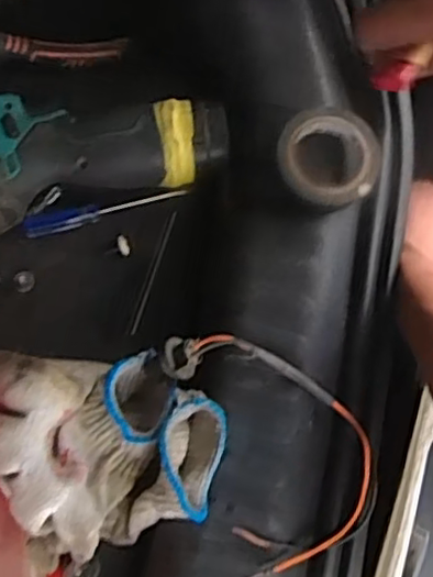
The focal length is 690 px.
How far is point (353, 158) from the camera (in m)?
0.43
